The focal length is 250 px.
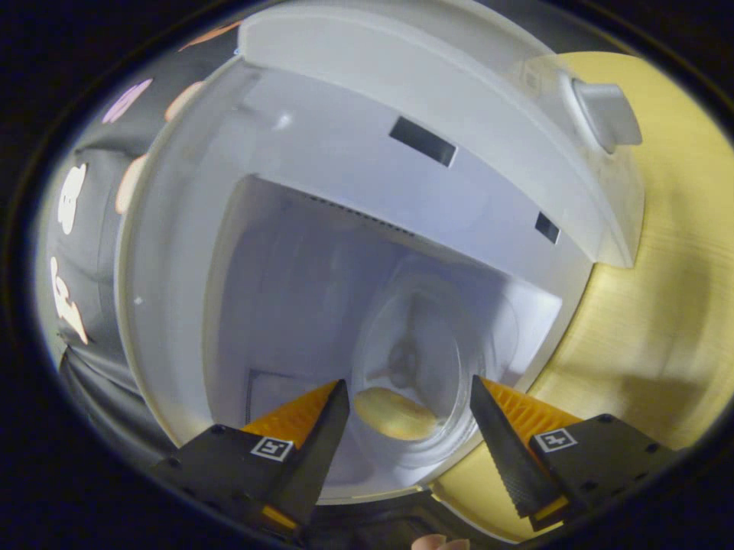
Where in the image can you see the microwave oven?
(341, 251)

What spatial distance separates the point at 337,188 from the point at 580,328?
0.638 feet

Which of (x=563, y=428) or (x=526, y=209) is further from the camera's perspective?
(x=526, y=209)

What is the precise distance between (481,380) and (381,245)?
196mm

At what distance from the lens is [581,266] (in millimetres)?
110

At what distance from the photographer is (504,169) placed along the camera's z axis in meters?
0.07

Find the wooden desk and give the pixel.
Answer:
(663, 320)

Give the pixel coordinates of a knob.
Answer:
(605, 114)

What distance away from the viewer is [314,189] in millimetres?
64

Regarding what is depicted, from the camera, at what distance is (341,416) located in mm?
117

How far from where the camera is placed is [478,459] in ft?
0.51

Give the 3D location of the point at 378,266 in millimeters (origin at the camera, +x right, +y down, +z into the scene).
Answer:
(13, -11, 278)

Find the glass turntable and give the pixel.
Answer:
(434,359)

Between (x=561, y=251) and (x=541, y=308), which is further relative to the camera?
(x=541, y=308)

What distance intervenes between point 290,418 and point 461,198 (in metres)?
0.12

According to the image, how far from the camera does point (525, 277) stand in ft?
0.32

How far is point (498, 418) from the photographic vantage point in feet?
0.25

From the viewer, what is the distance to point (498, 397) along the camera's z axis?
9.5 cm

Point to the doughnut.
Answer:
[394, 412]

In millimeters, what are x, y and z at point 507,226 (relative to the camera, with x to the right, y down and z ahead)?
(54, -22, 83)

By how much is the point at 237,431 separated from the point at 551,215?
0.17 meters
